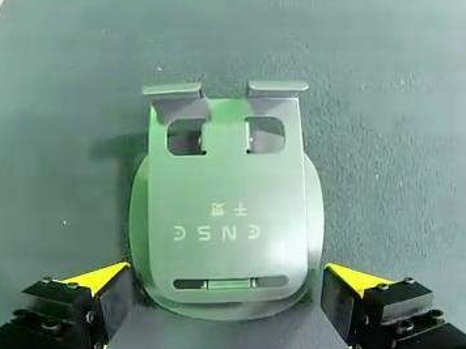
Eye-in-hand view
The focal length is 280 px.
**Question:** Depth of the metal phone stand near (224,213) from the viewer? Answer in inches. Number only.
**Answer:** 3.8

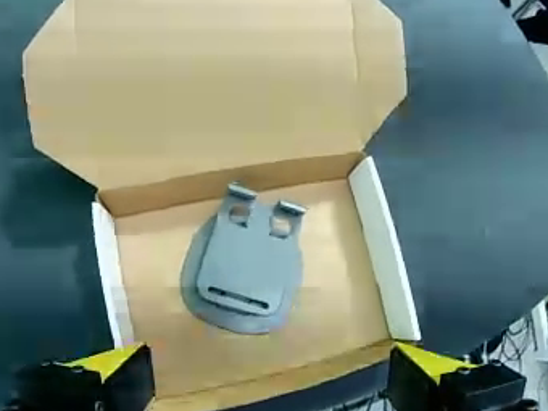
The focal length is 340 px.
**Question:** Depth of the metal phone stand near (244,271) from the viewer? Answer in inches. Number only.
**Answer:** 8.7

